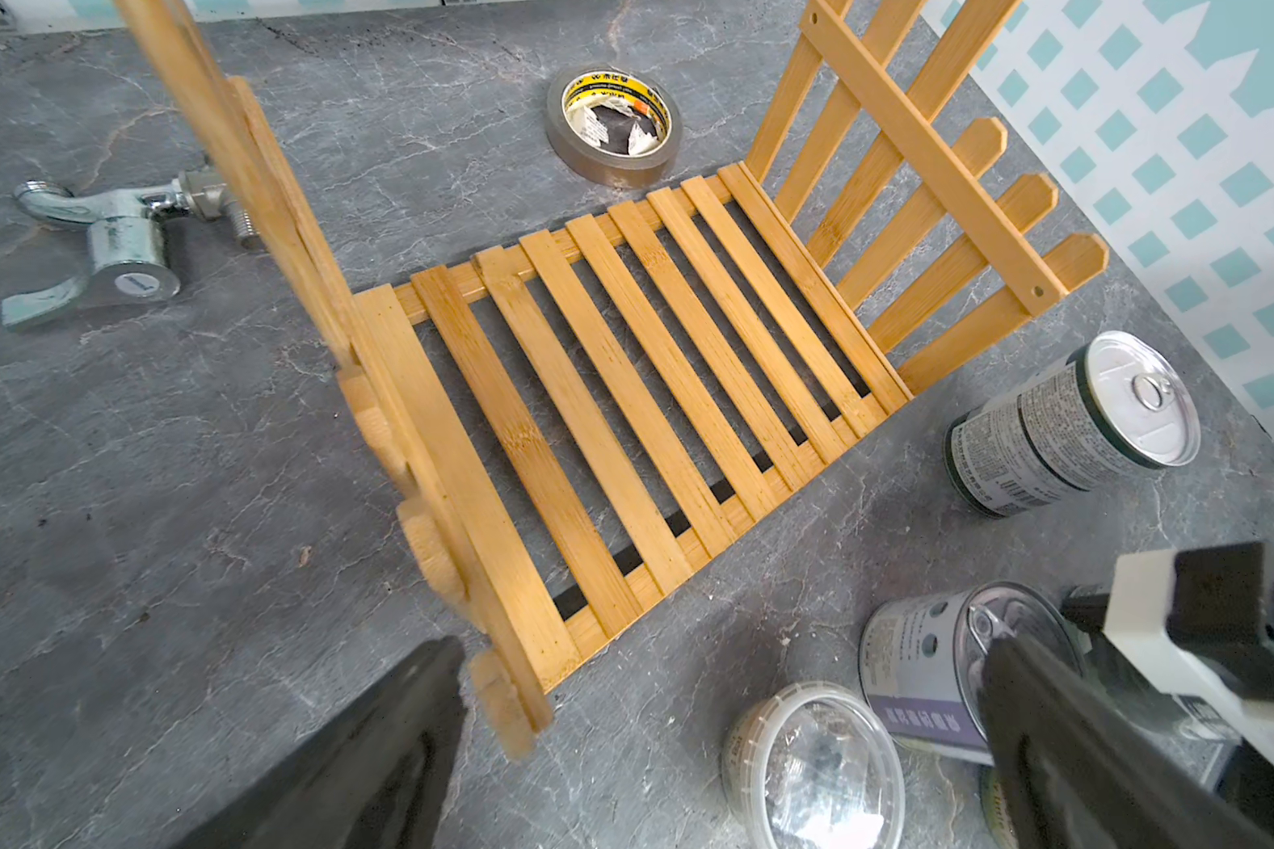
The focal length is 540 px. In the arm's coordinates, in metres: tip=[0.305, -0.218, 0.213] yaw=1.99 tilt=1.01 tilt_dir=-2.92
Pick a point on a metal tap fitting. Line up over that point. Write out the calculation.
Metal tap fitting: pixel (102, 252)
Going straight down, the gripper lands at: (595, 686)
Error right in the picture: about -0.243 m
Error up in the picture: about 0.164 m
Picture right, in the arm's axes = (cos(yaw), sin(yaw)) = (cos(1.99), sin(1.99)) = (-0.407, 0.913)
Picture up, in the arm's axes = (-sin(yaw), cos(yaw)) = (-0.913, -0.407)
Move = error right * picture right + error up * picture up = -0.243 * (-0.407, 0.913) + 0.164 * (-0.913, -0.407) = (-0.051, -0.289) m
Goal = tip + move = (0.305, -0.218) + (-0.051, -0.289) = (0.254, -0.507) m
Distance to move = sqrt((-0.051)^2 + (-0.289)^2) = 0.293 m
Already lined up (within 0.02 m)? 0.293 >= 0.02, so no
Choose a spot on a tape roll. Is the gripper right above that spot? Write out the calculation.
Tape roll: pixel (612, 125)
Going straight down, the gripper lands at: (595, 686)
Error right in the picture: about -0.024 m (measured parallel to the ground, though from here the point appears right of the landing spot)
Error up in the picture: about 0.352 m
Picture right, in the arm's axes = (cos(yaw), sin(yaw)) = (cos(1.99), sin(1.99)) = (-0.407, 0.913)
Picture up, in the arm's axes = (-sin(yaw), cos(yaw)) = (-0.913, -0.407)
Move = error right * picture right + error up * picture up = -0.024 * (-0.407, 0.913) + 0.352 * (-0.913, -0.407) = (-0.312, -0.165) m
Goal = tip + move = (0.305, -0.218) + (-0.312, -0.165) = (-0.007, -0.383) m
Distance to move = sqrt((-0.312)^2 + (-0.165)^2) = 0.353 m
Lined up (within 0.02 m)? 0.353 >= 0.02, so no
